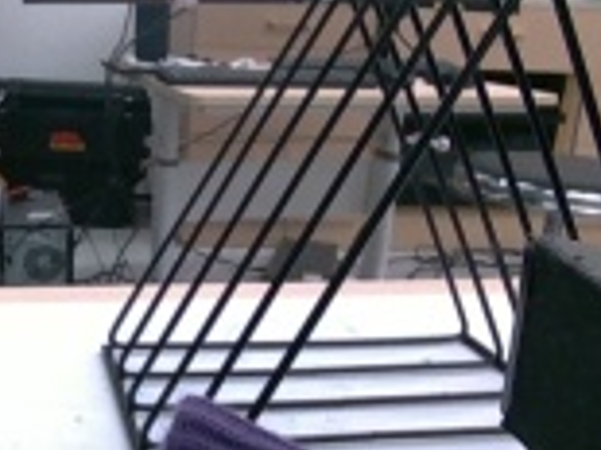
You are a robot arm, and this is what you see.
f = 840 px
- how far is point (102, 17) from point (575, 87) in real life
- 1.64 m
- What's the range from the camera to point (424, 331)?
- 0.47 m
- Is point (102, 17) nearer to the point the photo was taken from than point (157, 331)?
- no
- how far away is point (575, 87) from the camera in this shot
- 2.96 m
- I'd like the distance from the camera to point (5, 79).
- 2.80 m
